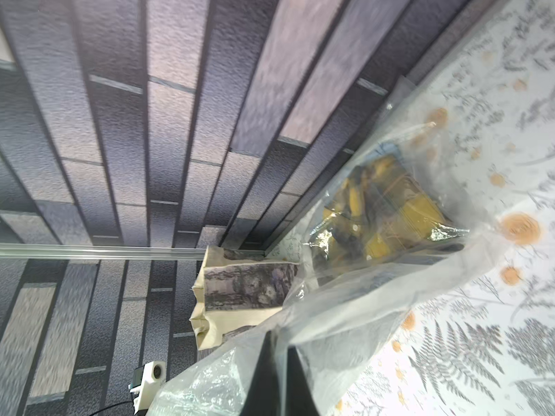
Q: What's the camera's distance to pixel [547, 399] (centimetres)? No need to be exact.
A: I'd say 27 centimetres.
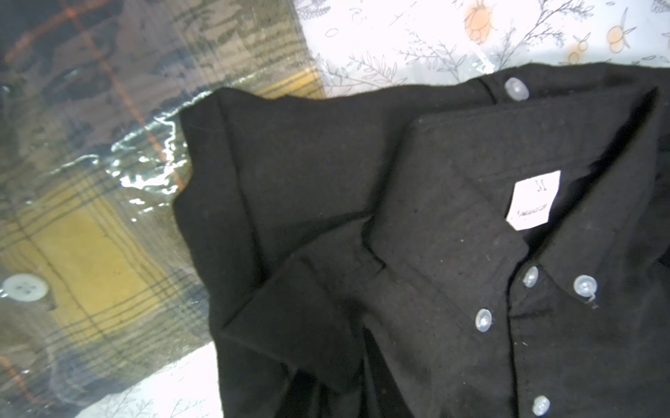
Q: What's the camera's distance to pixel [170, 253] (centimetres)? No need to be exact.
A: I'd say 9 centimetres.
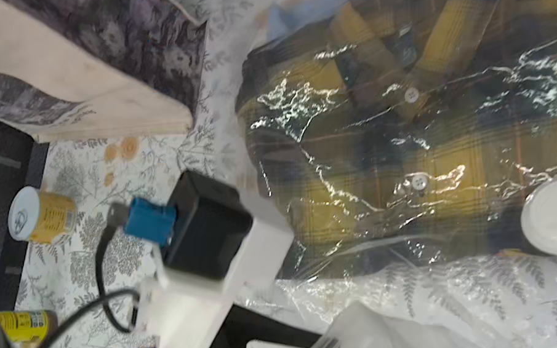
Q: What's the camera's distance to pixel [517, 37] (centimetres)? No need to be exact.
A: I'd say 33 centimetres.
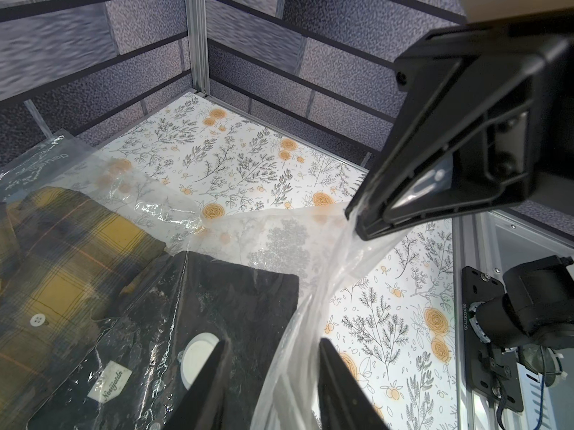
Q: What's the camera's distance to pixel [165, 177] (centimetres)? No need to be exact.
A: I'd say 44 centimetres.
